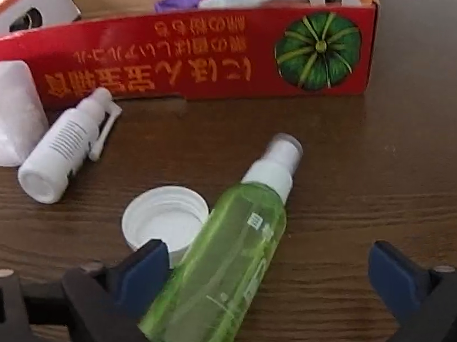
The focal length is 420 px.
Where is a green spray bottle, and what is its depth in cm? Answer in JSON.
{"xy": [225, 266], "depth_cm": 13.7}
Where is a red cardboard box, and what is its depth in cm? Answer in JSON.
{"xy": [187, 65], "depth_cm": 27.1}
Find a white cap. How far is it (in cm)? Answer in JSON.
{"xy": [165, 219], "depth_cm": 18.3}
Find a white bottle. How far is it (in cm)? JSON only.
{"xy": [70, 145], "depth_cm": 21.7}
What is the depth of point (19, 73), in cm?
21.7
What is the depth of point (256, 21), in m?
0.253
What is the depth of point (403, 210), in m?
0.205
